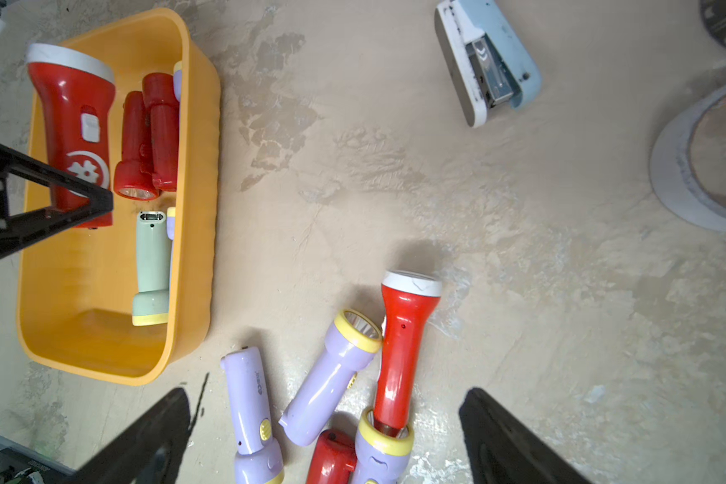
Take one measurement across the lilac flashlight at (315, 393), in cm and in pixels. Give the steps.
Physical span: about 12.9 cm
Endpoints: (287, 436), (367, 318)
Span in pixels = sqrt((367 - 287)^2 + (436 - 318)^2) = 143 px
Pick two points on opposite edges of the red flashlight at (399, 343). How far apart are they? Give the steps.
Physical span: about 12.7 cm
Endpoints: (381, 431), (414, 273)
Span in pixels = sqrt((414 - 381)^2 + (431 - 273)^2) = 161 px
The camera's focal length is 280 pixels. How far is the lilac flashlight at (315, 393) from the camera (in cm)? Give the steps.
Distance from the camera = focal length * physical span / span in pixels = 280 * 12.9 / 143 = 25.3 cm
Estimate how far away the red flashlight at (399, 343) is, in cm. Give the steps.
Distance from the camera = focal length * physical span / span in pixels = 280 * 12.7 / 161 = 22.1 cm
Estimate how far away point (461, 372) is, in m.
0.244
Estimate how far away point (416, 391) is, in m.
0.256
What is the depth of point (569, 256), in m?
0.223
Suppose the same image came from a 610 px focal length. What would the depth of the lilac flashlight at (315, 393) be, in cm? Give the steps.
Distance from the camera = focal length * physical span / span in pixels = 610 * 12.9 / 143 = 55.0 cm
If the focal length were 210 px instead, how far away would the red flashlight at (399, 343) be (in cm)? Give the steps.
Distance from the camera = focal length * physical span / span in pixels = 210 * 12.7 / 161 = 16.6 cm
